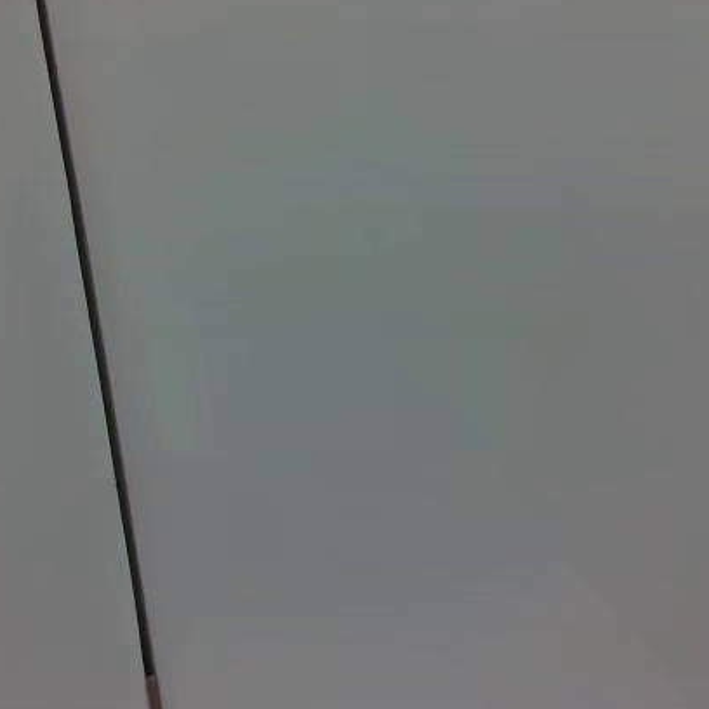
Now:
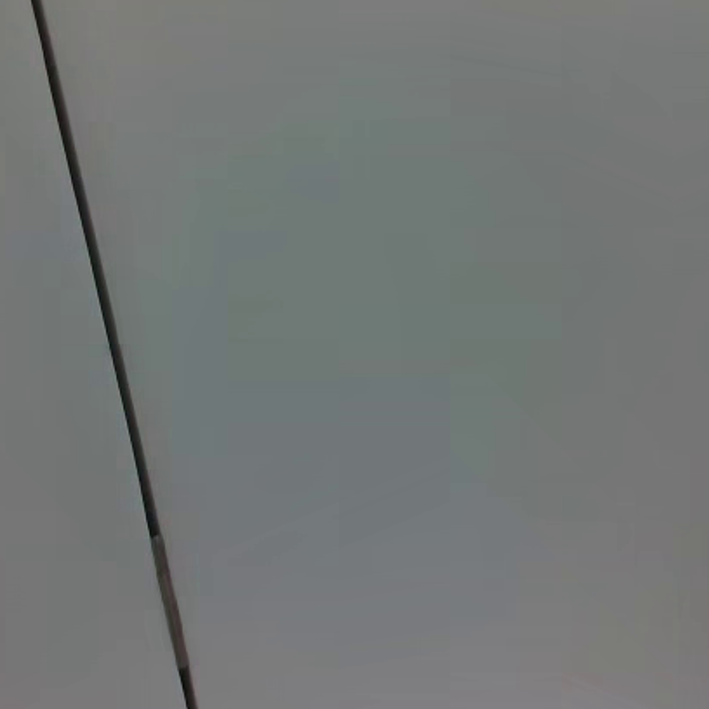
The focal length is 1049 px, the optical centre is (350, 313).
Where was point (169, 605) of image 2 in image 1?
out of view
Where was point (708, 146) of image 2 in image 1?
[705, 304]
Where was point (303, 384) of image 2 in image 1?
[304, 527]
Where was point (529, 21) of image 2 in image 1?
[531, 183]
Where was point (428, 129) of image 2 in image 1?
[433, 282]
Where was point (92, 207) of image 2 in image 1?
[109, 350]
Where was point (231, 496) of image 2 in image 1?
[229, 637]
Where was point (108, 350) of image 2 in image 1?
[115, 488]
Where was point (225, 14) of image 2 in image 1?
[243, 172]
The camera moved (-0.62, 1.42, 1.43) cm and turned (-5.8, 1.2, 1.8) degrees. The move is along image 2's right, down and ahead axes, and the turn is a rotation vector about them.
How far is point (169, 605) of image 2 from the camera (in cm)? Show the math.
Same point in image 1: out of view, so can't triangulate
Depth by eye ≈ 38.2 cm
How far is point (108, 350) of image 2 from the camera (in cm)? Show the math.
Same point in image 1: (115, 488)
Lens distortion: small
With the camera's turn undone = (115, 488) rotated by (5.8, -1.2, -1.8) degrees = (99, 388)
Shift in y = 388 - 350 = 38 px
Pixels from centre = 388 - 313 = 75 px
Depth = (focal length · move down - pixels from centre · move ahead) / shift = (1049 · 1.42 - 75 · 1.43) / 38 = (1489.58 - 107.25) / 38 = 1382.33 / 38 = 36.4 cm
